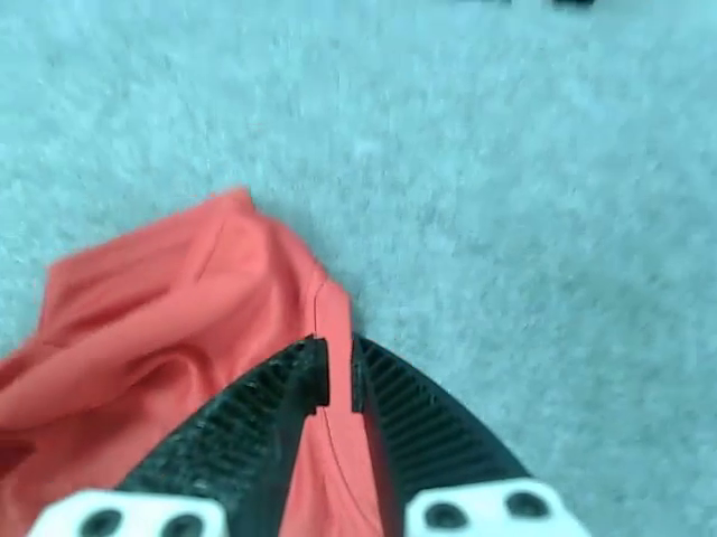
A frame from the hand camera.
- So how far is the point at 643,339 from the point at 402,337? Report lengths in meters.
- 0.131 meters
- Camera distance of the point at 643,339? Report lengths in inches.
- 10.9 inches
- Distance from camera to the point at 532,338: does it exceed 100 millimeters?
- yes
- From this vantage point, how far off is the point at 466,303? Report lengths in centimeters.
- 27.7 centimeters
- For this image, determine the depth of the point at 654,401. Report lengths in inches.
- 10.6 inches
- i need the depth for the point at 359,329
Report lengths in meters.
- 0.275 meters
